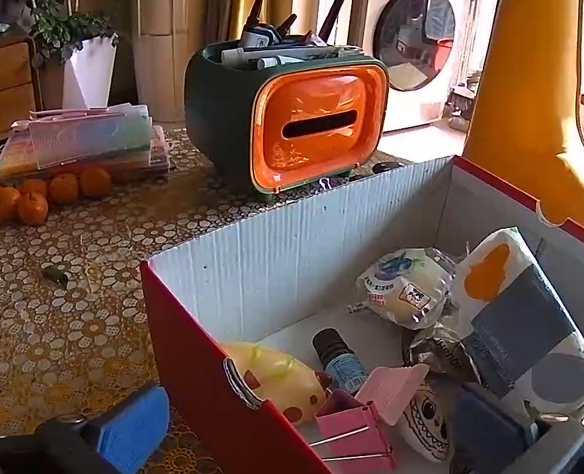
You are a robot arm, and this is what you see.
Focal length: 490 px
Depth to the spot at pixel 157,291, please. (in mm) 249
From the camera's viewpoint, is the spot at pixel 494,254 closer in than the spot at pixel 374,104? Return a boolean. true
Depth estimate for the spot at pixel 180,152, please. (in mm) 622
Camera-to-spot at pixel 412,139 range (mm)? 2097
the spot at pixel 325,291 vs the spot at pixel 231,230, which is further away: spot at pixel 325,291
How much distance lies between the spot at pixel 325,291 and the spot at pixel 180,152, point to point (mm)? 331
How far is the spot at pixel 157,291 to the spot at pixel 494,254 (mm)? 188
